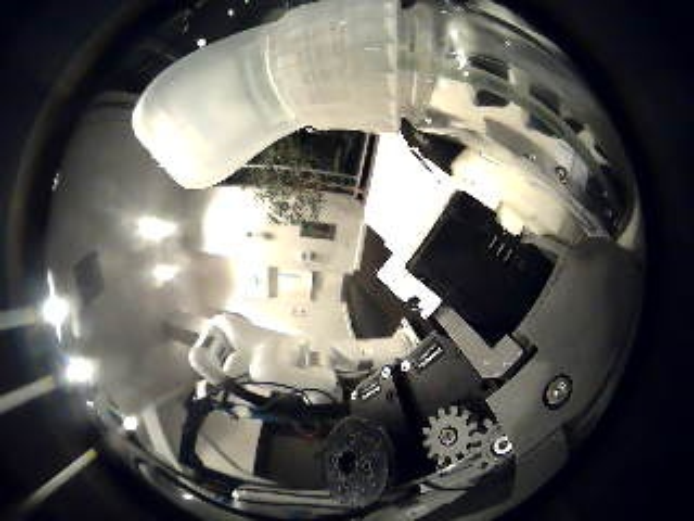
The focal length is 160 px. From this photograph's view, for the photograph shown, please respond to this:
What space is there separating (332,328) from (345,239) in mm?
2000

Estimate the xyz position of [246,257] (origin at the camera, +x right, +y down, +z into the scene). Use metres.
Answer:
(-2.020, 0.026, 3.033)

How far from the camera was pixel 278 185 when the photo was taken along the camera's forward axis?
198.9cm

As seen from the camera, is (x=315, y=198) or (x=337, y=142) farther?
(x=337, y=142)

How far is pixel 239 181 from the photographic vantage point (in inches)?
100.89

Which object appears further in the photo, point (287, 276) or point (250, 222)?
point (287, 276)

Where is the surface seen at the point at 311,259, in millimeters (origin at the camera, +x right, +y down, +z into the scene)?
(-683, 70, 3268)

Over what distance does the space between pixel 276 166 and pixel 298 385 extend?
2.388 m

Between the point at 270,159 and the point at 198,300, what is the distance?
3.626 metres

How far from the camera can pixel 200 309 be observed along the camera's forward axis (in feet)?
9.904

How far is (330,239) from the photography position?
124.55 inches

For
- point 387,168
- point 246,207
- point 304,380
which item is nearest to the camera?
point 304,380

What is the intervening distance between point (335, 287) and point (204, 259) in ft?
10.434

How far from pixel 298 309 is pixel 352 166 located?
3.355m

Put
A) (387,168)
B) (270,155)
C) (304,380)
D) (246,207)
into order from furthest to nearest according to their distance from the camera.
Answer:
(246,207) → (270,155) → (387,168) → (304,380)

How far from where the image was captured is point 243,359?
33.3 centimetres

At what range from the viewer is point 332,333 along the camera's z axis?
3.444 metres

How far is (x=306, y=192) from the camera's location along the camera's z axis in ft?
6.900

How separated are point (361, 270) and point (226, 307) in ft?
11.199

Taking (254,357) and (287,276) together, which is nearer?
(254,357)

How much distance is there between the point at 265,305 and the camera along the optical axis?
3.564 meters

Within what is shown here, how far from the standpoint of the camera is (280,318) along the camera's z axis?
11.411ft

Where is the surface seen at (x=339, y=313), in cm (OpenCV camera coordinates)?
(-13.3, 136.5, 374.3)
